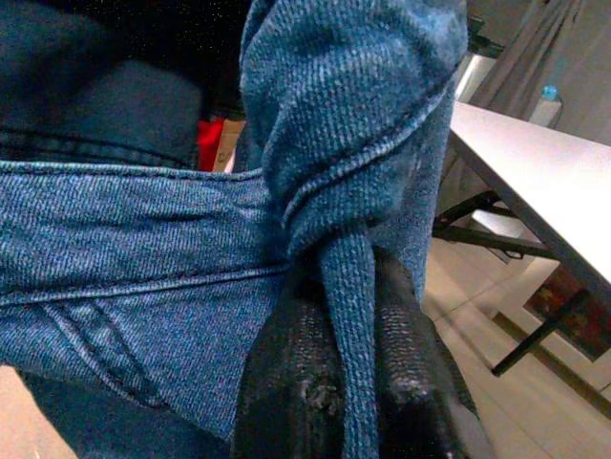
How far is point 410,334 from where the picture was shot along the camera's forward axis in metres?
0.061

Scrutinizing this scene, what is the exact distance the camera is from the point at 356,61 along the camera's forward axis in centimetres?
6.5

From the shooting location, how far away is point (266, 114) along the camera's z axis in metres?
0.075

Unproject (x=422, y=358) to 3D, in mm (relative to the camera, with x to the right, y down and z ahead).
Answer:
(18, 20, 58)

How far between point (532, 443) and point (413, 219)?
1.149 metres

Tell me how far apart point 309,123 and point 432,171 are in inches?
2.48

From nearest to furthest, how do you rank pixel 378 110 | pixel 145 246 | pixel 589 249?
pixel 378 110 → pixel 145 246 → pixel 589 249

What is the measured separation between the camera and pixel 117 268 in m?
0.087

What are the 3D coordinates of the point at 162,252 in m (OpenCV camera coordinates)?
(-0.034, 0.007, 0.092)

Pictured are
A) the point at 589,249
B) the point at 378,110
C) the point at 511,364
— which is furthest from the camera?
the point at 511,364

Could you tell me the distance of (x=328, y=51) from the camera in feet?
0.218

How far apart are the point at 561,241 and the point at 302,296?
0.344 meters

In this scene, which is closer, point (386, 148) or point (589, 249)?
point (386, 148)

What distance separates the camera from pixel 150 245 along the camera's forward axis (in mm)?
91

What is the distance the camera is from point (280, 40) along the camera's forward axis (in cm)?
7.1

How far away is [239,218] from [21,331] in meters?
0.053

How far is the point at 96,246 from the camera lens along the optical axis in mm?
85

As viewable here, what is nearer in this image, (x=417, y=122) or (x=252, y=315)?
(x=417, y=122)

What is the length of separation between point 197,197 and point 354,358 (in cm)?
5.6

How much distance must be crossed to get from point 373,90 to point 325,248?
2.8 centimetres

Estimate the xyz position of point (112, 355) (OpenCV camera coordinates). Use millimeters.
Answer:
(-42, 29, 85)

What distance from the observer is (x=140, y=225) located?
0.089m

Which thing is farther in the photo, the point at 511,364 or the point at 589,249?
the point at 511,364
